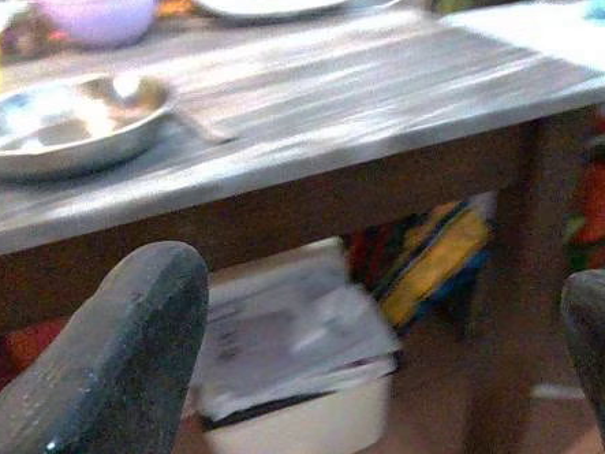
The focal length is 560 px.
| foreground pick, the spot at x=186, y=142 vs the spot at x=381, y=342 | The spot at x=186, y=142 |
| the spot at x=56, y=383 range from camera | 6.3 cm |
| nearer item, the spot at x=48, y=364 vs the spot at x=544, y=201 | The spot at x=48, y=364 |
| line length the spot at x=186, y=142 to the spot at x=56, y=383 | 39.8 cm |
